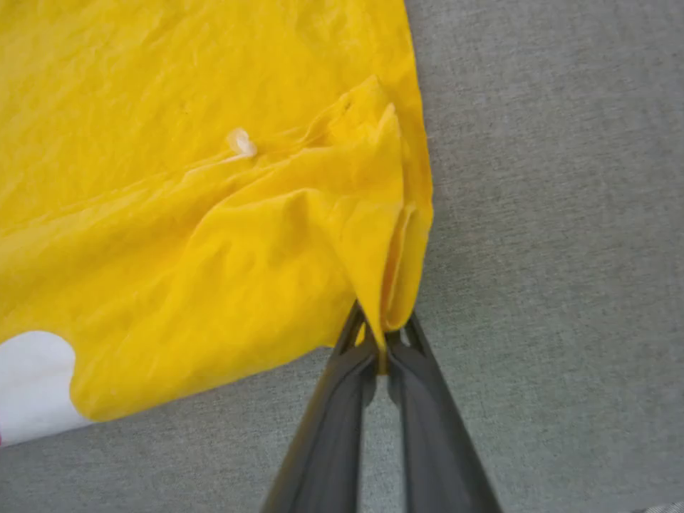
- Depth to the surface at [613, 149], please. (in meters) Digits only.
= 0.120
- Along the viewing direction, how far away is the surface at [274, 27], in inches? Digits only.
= 6.0
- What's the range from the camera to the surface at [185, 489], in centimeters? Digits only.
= 14.4
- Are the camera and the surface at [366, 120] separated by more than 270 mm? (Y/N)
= N
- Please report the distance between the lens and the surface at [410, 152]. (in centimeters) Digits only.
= 12.8
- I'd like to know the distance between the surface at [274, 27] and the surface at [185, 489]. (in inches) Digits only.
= 7.6
